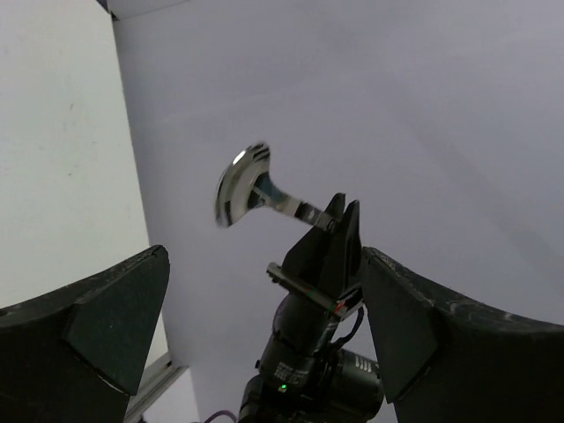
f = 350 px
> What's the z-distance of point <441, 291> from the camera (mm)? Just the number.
93
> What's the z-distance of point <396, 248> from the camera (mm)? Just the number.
662
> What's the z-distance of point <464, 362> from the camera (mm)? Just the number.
64
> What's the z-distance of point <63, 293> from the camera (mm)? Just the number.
92
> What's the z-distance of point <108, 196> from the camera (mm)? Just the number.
544
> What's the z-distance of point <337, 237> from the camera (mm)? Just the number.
279
